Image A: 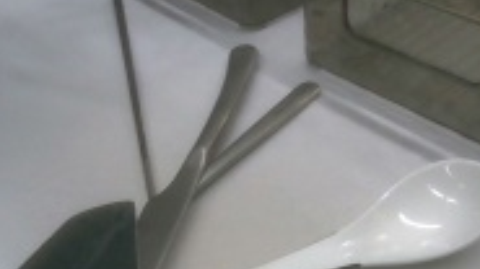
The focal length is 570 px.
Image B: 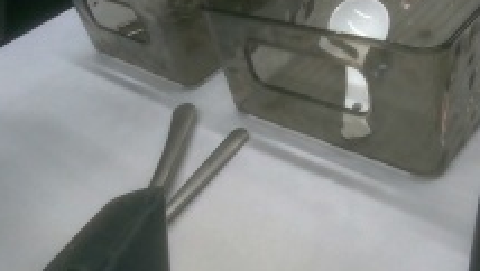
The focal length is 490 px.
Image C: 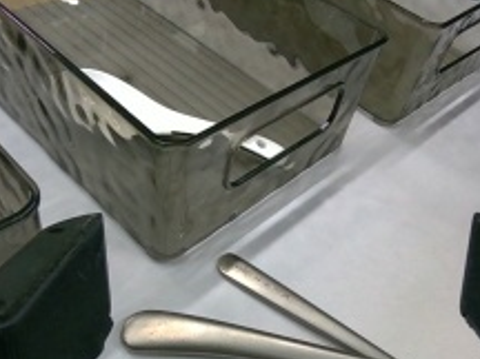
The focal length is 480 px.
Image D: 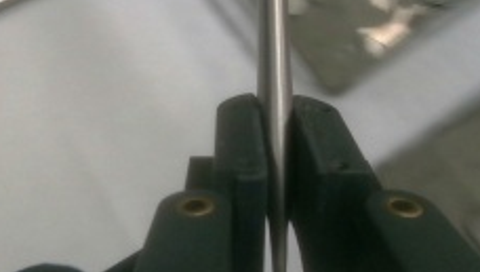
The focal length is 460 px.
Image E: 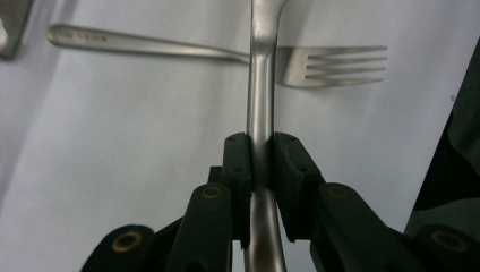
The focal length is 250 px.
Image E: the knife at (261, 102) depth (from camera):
89 millimetres.
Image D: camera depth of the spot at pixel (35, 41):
187 millimetres.
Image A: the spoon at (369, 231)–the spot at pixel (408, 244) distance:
16 millimetres.
